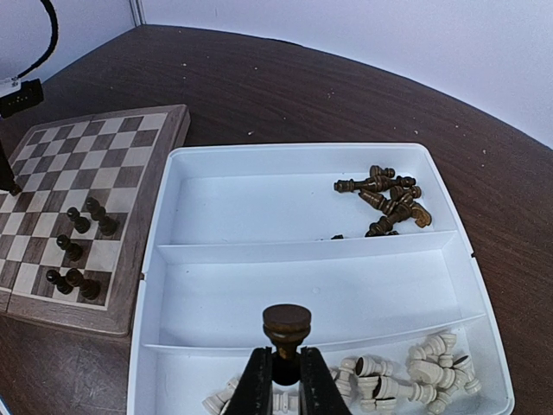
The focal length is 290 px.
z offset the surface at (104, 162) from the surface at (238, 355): 95 mm
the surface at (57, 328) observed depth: 185 mm
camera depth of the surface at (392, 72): 500 mm
